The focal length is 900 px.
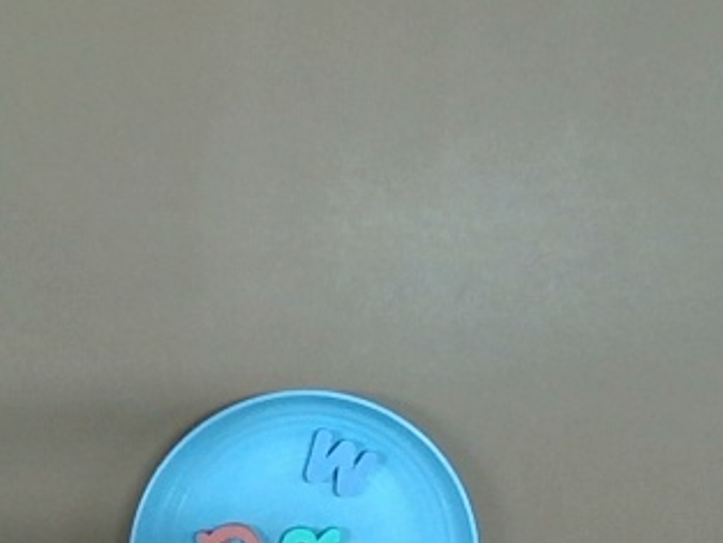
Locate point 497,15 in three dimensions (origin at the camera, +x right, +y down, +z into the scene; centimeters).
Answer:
(7.9, -14.7, 53.4)

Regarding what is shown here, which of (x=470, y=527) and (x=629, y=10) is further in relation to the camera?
(x=629, y=10)

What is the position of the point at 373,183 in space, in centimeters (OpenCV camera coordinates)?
(0.7, -5.0, 52.5)

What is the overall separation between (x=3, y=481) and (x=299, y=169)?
247 mm

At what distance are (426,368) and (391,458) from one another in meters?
0.056

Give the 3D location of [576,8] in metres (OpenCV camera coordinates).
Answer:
(0.126, -0.153, 0.536)

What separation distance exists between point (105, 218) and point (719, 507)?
402mm

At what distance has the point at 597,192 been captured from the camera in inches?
20.93

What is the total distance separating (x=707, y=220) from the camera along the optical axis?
53.4cm

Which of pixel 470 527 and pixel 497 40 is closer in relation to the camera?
pixel 470 527

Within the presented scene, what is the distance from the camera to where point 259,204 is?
1.712 feet

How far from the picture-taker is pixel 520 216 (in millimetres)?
529

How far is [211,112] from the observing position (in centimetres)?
52.3

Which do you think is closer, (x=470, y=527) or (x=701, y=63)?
(x=470, y=527)

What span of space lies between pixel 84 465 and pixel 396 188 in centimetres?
24.1

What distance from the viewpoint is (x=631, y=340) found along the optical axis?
528 mm

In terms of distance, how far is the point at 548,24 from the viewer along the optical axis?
53.5 cm

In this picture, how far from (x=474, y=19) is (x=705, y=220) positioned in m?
0.181

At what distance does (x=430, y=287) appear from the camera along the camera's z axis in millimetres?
524

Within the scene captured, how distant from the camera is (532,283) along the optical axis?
1.730 ft

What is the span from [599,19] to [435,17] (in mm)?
97
